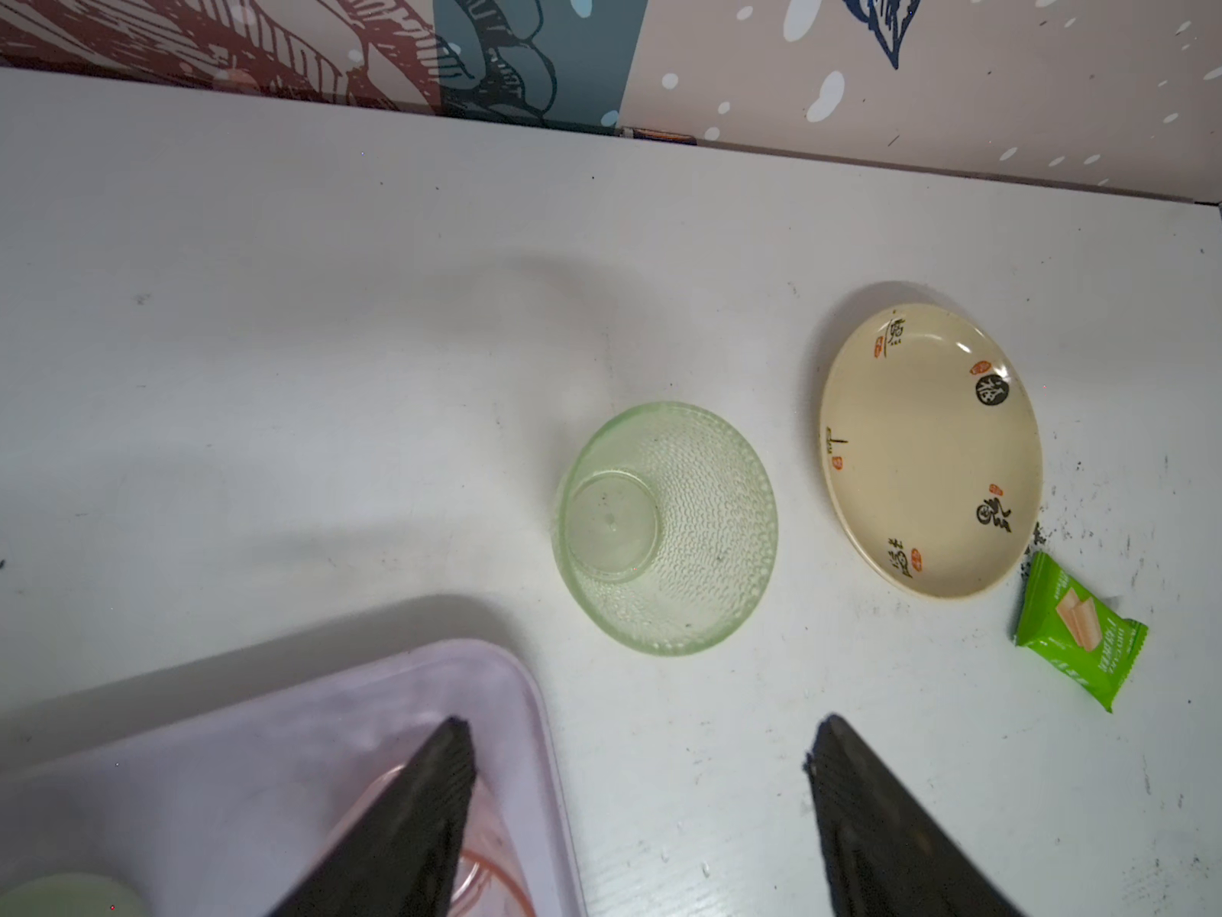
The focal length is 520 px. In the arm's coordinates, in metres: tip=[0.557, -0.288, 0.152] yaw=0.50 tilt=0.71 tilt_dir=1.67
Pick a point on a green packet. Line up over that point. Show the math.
Green packet: pixel (1088, 641)
Spot straight below the gripper: (534, 632)
Error right in the picture: about 0.308 m
Error up in the picture: about -0.018 m
Picture right, in the arm's axes = (cos(yaw), sin(yaw)) = (cos(0.50), sin(0.50)) = (0.878, 0.479)
Picture up, in the arm's axes = (-sin(yaw), cos(yaw)) = (-0.479, 0.878)
Move = error right * picture right + error up * picture up = 0.308 * (0.878, 0.479) + (-0.018) * (-0.479, 0.878) = (0.279, 0.132) m
Target = tip + move = (0.557, -0.288) + (0.279, 0.132) = (0.836, -0.156) m
Distance to move = sqrt(0.279^2 + 0.132^2) = 0.309 m
Lined up already (within 0.02 m)? 0.309 >= 0.02, so no
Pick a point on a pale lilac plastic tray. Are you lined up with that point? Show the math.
Pale lilac plastic tray: pixel (197, 810)
Spot straight below the gripper: (534, 632)
Error right in the picture: about -0.112 m
Error up in the picture: about -0.048 m
Picture right, in the arm's axes = (cos(yaw), sin(yaw)) = (cos(0.50), sin(0.50)) = (0.878, 0.479)
Picture up, in the arm's axes = (-sin(yaw), cos(yaw)) = (-0.479, 0.878)
Move = error right * picture right + error up * picture up = -0.112 * (0.878, 0.479) + (-0.048) * (-0.479, 0.878) = (-0.075, -0.096) m
Target = tip + move = (0.557, -0.288) + (-0.075, -0.096) = (0.482, -0.384) m
Distance to move = sqrt((-0.075)^2 + (-0.096)^2) = 0.122 m
Lined up (within 0.02 m)? 0.122 >= 0.02, so no
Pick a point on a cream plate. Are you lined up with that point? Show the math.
Cream plate: pixel (930, 434)
Spot straight below the gripper: (534, 632)
Error right in the picture: about 0.221 m
Error up in the picture: about 0.091 m
Picture right, in the arm's axes = (cos(yaw), sin(yaw)) = (cos(0.50), sin(0.50)) = (0.878, 0.479)
Picture up, in the arm's axes = (-sin(yaw), cos(yaw)) = (-0.479, 0.878)
Move = error right * picture right + error up * picture up = 0.221 * (0.878, 0.479) + 0.091 * (-0.479, 0.878) = (0.150, 0.186) m
Target = tip + move = (0.557, -0.288) + (0.150, 0.186) = (0.707, -0.102) m
Distance to move = sqrt(0.150^2 + 0.186^2) = 0.239 m
Lined up (within 0.02 m)? 0.239 >= 0.02, so no
